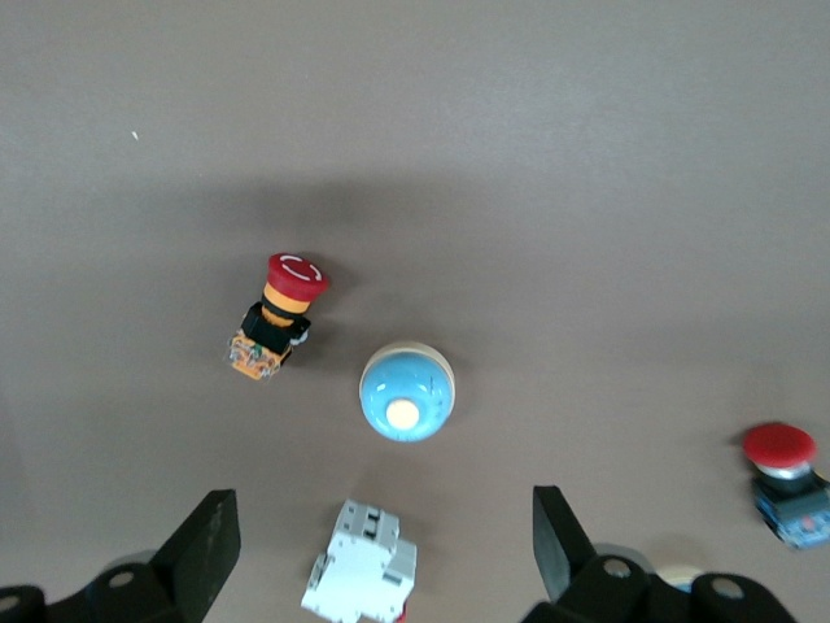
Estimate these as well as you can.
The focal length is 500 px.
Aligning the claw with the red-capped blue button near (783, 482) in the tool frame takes 246 millimetres right and 65 millimetres down.
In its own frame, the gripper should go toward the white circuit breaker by 24 millimetres left and 136 millimetres down.
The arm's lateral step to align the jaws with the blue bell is 6 millimetres right.
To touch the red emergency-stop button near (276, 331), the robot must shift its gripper 74 millimetres left, 31 millimetres up and 150 millimetres forward.
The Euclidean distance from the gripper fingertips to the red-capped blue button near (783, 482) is 293 millimetres.
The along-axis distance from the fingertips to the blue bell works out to 142 millimetres.
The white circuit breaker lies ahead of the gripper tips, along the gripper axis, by 169 millimetres.
